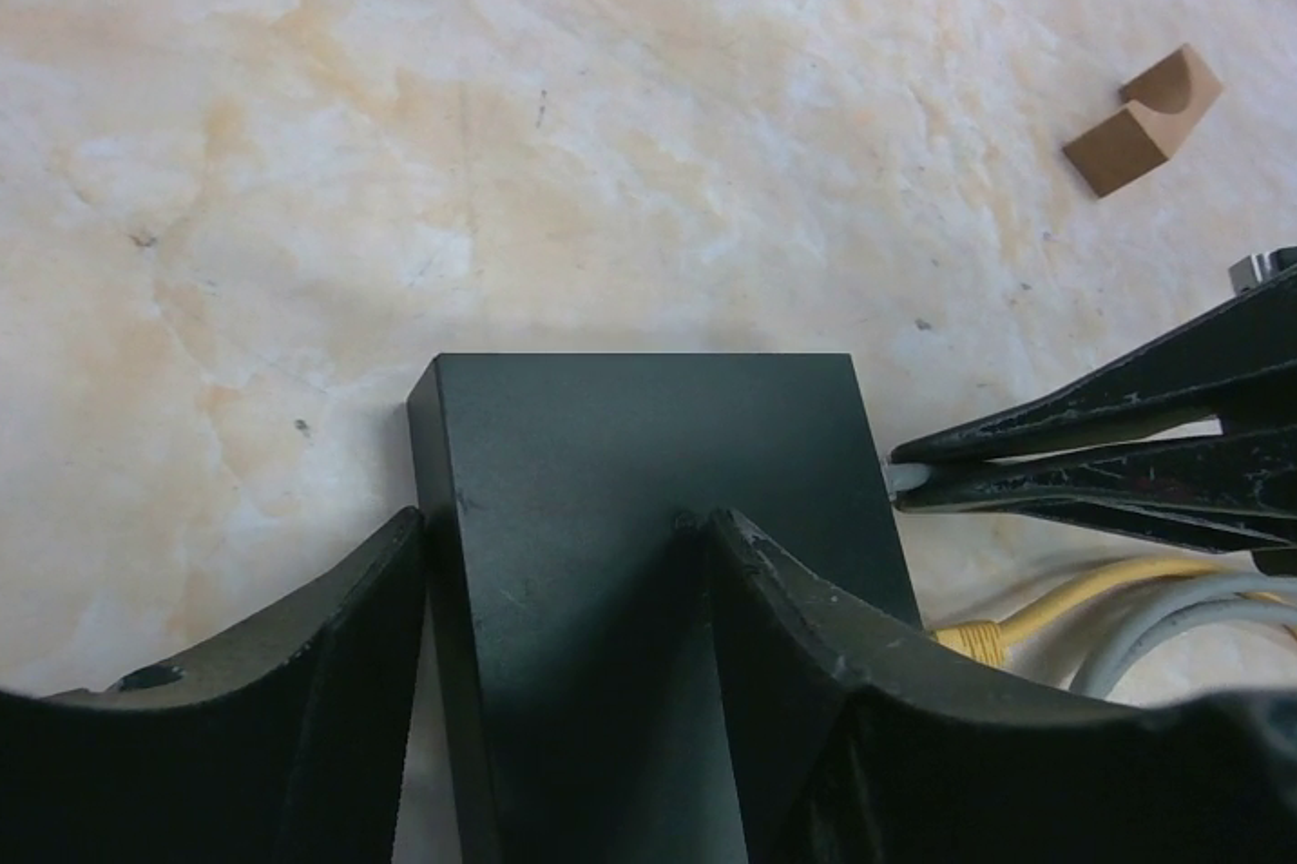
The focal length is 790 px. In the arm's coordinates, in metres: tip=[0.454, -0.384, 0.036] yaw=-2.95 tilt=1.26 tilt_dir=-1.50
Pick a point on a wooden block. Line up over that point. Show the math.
Wooden block: pixel (1127, 147)
Going straight down, the gripper lands at: (572, 531)
Error right in the picture ≈ 0.217 m
Error up in the picture ≈ 0.163 m
Picture right, in the arm's axes = (cos(yaw), sin(yaw)) = (cos(-2.95), sin(-2.95)) = (-0.982, -0.190)
Picture up, in the arm's axes = (-sin(yaw), cos(yaw)) = (0.190, -0.982)
Move = error right · picture right + error up · picture up = 0.217 · (-0.982, -0.190) + 0.163 · (0.190, -0.982) = (-0.182, -0.201) m
Target = tip + move = (0.454, -0.384) + (-0.182, -0.201) = (0.272, -0.585) m
Length of the move = √((-0.182)² + (-0.201)²) = 0.271 m
Lined up before the move (within 0.02 m)? 0.271 ≥ 0.02, so no
